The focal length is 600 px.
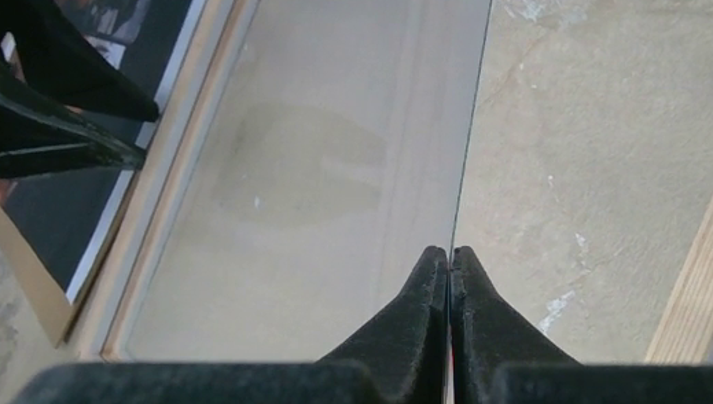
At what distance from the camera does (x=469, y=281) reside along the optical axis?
0.374 ft

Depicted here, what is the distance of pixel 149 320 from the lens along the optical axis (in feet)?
1.288

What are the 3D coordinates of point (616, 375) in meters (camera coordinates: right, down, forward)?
(0.015, 0.010, 0.032)

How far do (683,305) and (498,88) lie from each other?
12.0 cm

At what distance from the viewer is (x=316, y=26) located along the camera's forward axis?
1.124ft

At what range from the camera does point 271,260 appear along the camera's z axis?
33.2 cm

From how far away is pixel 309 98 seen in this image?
33.5cm

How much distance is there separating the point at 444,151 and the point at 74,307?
1.033 ft

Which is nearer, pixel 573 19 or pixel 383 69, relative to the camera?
pixel 573 19

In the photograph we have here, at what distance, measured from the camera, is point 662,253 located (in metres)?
0.197

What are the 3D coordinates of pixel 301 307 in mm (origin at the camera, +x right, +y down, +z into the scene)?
(-26, 53, 311)

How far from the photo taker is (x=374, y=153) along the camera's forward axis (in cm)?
29.7

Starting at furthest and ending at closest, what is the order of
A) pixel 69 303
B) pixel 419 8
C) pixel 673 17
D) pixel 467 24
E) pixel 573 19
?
pixel 69 303 → pixel 419 8 → pixel 467 24 → pixel 573 19 → pixel 673 17

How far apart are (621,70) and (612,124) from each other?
0.072 ft

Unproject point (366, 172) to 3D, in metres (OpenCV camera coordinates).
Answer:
(0.006, -0.015, 0.298)

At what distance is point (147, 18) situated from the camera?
1.514 ft

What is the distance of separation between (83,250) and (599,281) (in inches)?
14.75

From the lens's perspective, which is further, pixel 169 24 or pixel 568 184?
pixel 169 24

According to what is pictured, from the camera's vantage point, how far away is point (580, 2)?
0.236 metres

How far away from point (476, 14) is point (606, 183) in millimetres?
105

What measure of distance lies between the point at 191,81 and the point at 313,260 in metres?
0.170

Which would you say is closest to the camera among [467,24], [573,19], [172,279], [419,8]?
[573,19]

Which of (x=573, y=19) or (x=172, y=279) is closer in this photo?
(x=573, y=19)
